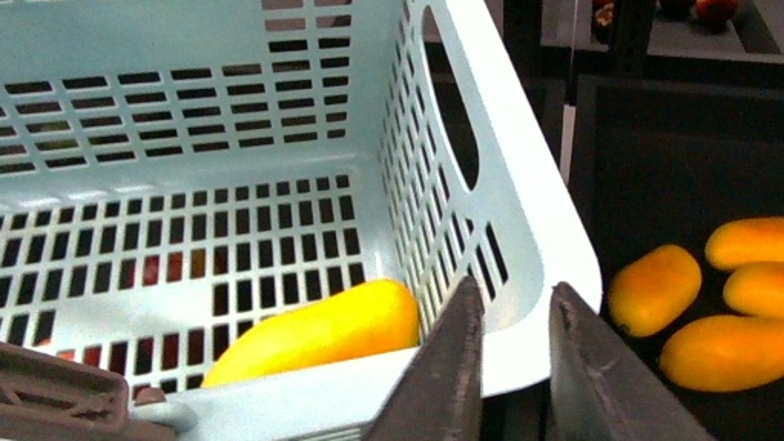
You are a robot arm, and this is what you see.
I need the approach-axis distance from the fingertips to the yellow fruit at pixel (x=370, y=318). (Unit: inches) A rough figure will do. Looks like 6 in.
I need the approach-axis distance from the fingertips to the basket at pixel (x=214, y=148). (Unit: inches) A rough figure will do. Looks like 11 in.
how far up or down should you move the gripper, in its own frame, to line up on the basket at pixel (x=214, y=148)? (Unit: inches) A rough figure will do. Move 5 in down.
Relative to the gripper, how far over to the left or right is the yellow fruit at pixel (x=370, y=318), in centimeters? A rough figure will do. From here, 6 cm left.
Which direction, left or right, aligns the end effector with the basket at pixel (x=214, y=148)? Left, I think.
